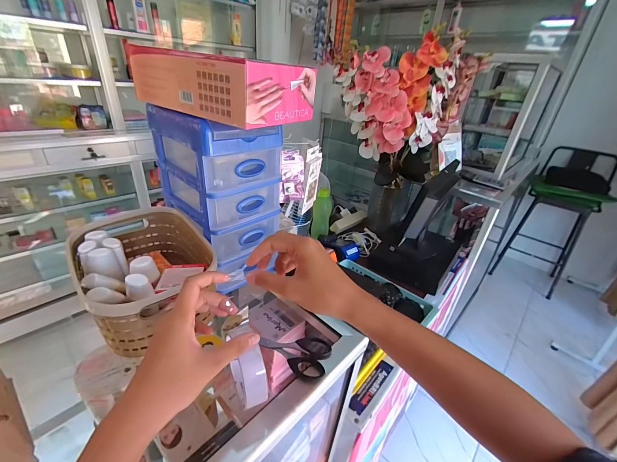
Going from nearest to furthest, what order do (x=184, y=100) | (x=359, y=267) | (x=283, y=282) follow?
(x=283, y=282), (x=184, y=100), (x=359, y=267)

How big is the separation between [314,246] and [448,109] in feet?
3.072

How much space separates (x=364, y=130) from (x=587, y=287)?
2231 mm

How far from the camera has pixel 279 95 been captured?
1.102 feet

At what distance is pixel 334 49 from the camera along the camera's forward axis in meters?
2.287

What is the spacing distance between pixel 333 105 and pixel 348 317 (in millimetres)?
2715

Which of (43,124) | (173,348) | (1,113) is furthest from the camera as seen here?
(43,124)

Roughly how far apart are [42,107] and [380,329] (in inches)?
77.07

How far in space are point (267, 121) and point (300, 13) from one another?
6.999 ft

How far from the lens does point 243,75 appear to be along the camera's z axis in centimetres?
28.7

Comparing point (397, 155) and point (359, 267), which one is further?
point (397, 155)

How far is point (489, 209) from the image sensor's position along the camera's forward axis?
985 mm

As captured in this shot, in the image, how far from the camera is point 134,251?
19.14 inches

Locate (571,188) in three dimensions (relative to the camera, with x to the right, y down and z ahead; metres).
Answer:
(1.867, -0.305, 2.006)

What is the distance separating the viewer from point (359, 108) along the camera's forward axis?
1013 mm

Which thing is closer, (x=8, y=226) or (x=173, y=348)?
(x=173, y=348)

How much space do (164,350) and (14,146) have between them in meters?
1.678

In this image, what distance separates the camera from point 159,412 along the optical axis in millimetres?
223

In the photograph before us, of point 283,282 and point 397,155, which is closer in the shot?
point 283,282

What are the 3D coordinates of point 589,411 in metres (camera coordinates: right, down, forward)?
(1.278, 0.821, 1.285)

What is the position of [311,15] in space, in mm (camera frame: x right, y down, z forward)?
(21, -1552, 2027)

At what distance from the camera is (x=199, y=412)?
481 millimetres

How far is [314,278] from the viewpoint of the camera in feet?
0.905
